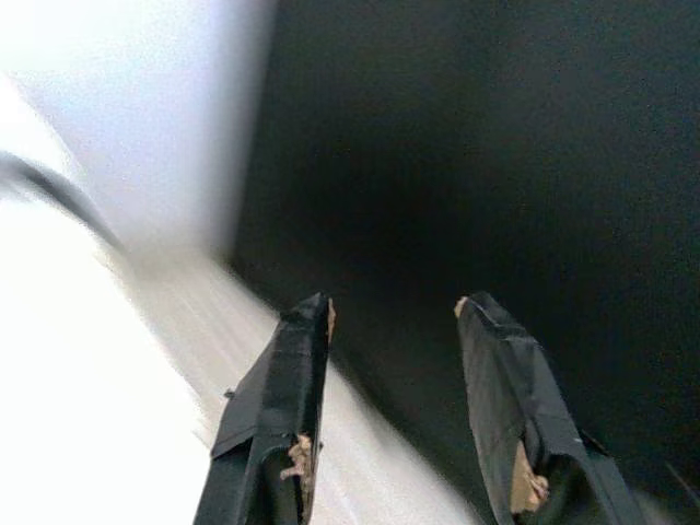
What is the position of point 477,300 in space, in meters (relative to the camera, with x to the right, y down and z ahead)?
(0.029, 0.009, 0.100)

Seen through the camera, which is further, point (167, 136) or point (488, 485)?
point (167, 136)

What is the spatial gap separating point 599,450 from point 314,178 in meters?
0.799

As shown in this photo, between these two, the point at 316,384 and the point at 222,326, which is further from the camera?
the point at 222,326

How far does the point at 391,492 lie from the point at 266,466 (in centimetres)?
80.7

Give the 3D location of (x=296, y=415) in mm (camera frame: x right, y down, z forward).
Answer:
(-8, 23, 67)

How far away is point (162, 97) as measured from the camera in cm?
84.6

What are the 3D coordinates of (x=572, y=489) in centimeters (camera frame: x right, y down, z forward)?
(3.1, 3.2, 6.1)

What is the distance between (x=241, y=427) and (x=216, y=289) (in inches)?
39.57

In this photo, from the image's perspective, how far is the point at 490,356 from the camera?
3.27 inches

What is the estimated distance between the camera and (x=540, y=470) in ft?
0.210

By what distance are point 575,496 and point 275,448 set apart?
4.2 cm

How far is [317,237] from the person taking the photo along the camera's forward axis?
0.850 m

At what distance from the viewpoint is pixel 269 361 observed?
78mm

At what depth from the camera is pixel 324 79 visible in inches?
31.45

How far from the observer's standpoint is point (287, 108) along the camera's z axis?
33.26 inches

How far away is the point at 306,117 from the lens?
0.827 meters

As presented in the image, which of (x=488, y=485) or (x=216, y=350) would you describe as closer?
(x=488, y=485)

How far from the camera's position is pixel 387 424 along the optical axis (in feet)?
2.688

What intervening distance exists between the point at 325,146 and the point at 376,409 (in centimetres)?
49.7
